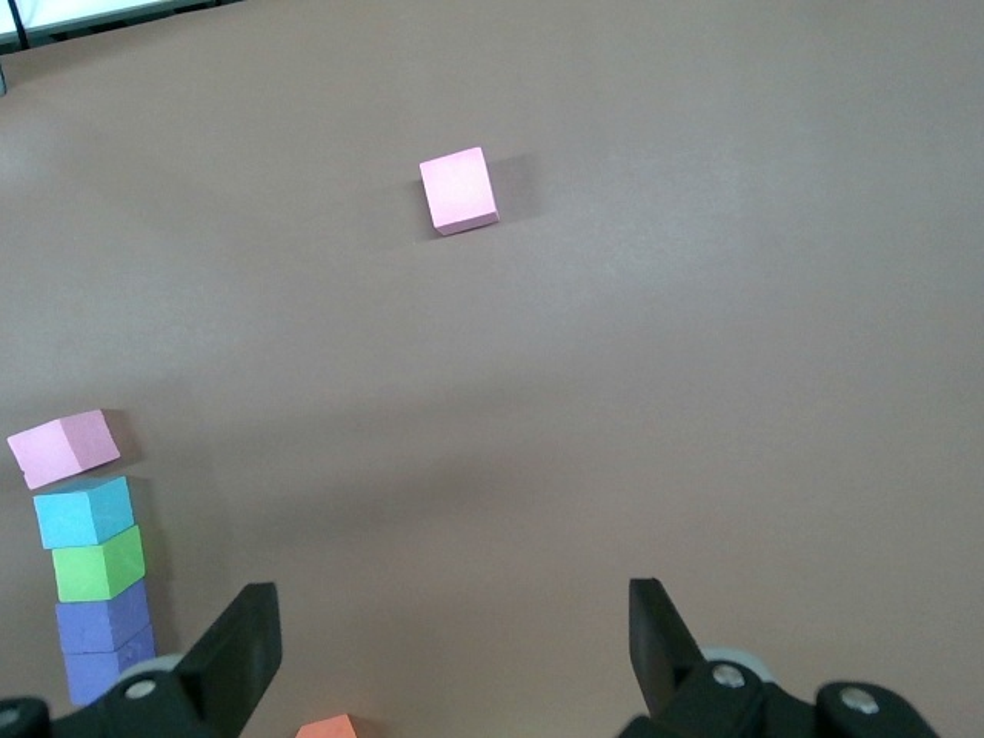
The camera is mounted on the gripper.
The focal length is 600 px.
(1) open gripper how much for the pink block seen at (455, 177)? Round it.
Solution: 6 cm
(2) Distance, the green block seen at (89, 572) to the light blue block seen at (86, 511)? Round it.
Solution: 7 cm
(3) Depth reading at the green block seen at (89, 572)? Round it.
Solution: 63 cm
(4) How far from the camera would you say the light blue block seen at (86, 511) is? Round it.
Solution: 62 cm
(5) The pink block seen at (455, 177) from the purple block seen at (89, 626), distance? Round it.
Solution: 62 cm
